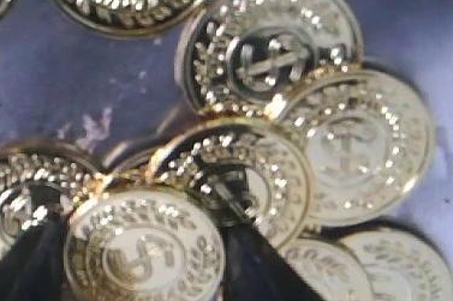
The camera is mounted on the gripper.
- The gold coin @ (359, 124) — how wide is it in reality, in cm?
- 2.5 cm.
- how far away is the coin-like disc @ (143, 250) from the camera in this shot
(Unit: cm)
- 11.5 cm.
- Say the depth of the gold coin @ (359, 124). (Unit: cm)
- 11.7 cm.
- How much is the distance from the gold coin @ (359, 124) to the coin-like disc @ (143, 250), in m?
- 0.049 m.
